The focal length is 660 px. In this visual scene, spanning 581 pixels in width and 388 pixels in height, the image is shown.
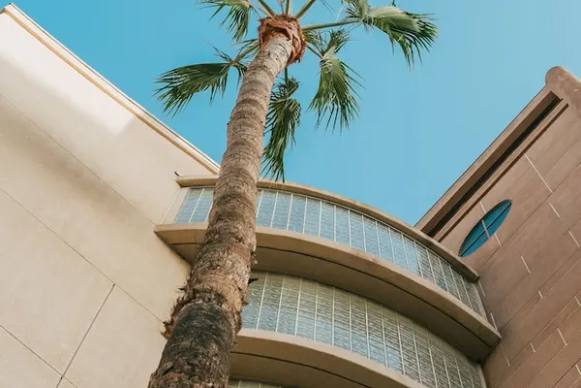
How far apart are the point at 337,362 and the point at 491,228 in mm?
6737

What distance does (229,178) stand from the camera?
19.6 feet

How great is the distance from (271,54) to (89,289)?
4459 mm

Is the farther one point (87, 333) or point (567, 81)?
point (567, 81)

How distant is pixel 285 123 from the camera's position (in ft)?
37.2

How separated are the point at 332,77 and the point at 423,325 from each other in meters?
5.07

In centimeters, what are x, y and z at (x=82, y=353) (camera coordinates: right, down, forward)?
(-288, 221, 912)

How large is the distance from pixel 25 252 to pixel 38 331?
1.33m

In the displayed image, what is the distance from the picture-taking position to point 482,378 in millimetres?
12492

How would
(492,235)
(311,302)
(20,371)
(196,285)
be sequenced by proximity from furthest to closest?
(492,235) > (311,302) > (20,371) > (196,285)

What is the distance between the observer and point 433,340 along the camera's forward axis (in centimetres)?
1248

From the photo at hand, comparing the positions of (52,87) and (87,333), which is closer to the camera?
(87,333)

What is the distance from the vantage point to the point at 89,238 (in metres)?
10.7

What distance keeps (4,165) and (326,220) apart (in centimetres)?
607

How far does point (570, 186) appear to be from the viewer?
44.3 feet

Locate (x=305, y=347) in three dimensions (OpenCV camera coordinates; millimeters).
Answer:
(234, 2393, 10266)

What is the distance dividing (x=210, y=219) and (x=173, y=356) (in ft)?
6.62

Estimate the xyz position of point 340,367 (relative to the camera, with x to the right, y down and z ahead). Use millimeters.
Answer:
(788, 2732, 10406)

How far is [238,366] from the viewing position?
10.5 meters

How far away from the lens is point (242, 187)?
5.86 meters

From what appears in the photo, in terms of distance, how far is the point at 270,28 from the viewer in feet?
32.8

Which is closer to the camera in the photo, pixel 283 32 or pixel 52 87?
pixel 283 32

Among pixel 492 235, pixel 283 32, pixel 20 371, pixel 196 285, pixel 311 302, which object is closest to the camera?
pixel 196 285
